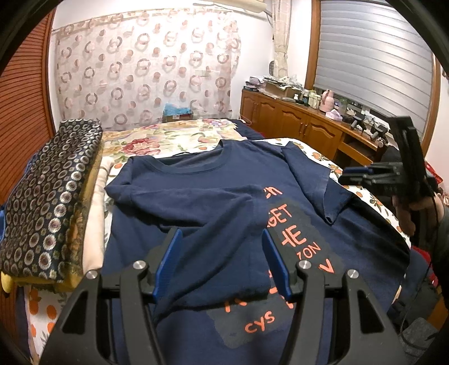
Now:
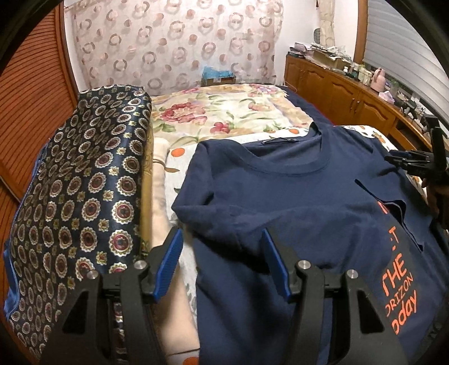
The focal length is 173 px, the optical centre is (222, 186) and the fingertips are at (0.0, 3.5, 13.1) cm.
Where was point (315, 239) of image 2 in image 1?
[186, 206]
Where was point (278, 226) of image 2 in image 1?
[160, 195]
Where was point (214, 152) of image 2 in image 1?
[136, 162]
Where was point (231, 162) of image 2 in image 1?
[146, 169]
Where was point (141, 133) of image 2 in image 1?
[89, 152]
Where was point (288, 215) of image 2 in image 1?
[168, 191]
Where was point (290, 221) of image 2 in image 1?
[169, 194]
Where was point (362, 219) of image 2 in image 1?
[238, 196]
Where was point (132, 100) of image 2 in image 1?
[91, 130]
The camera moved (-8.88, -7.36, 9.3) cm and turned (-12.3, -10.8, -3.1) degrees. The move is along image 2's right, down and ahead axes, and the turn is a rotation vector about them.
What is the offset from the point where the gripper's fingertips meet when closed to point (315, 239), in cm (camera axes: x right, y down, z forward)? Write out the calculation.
In image 1: (186, 206)
Lens distortion: too large to triangulate
Depth by eye ≈ 13.6 cm
Right of the camera ≈ 8.4 cm
Down from the camera ≈ 4.9 cm
Offset = (right, down, depth) - fingertips = (8.4, 4.9, 13.6) - (0.0, 3.5, 13.1) = (8.4, 1.4, 0.5) cm
Between the fingers? no
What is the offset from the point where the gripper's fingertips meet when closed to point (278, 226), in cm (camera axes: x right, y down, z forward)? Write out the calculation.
In image 1: (160, 195)
Lens distortion: too large to triangulate
Depth by eye ≈ 14.2 cm
Right of the camera ≈ 4.8 cm
Down from the camera ≈ 3.4 cm
Offset = (right, down, depth) - fingertips = (4.8, 3.4, 14.2) - (0.0, 3.5, 13.1) = (4.8, -0.1, 1.1) cm
Between the fingers? maybe
